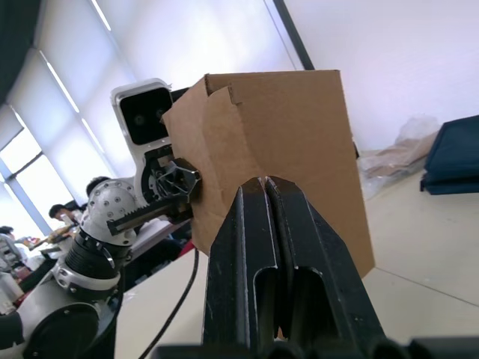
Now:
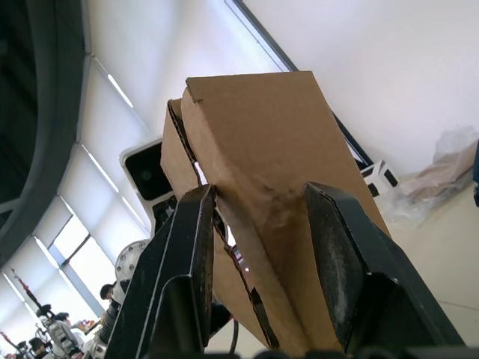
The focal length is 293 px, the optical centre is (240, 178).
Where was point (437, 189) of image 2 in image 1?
[391, 169]
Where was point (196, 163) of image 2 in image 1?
moved
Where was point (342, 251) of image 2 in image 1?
on the gripper
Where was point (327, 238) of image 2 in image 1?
on the gripper
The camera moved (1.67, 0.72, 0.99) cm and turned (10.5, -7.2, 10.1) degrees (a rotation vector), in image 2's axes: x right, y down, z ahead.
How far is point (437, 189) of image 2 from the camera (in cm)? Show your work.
In image 1: (391, 169)
Lens distortion: small
With the camera's turn undone = (391, 169) rotated by (-10.5, 7.2, -10.1) degrees = (442, 192)
Parallax in x = 442 - 437 = 5 px, too small to triangulate
Depth by eye ≈ 61.0 cm
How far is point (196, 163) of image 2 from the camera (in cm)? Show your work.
In image 1: it moved, so can't triangulate
Depth by eye ≈ 11.8 cm
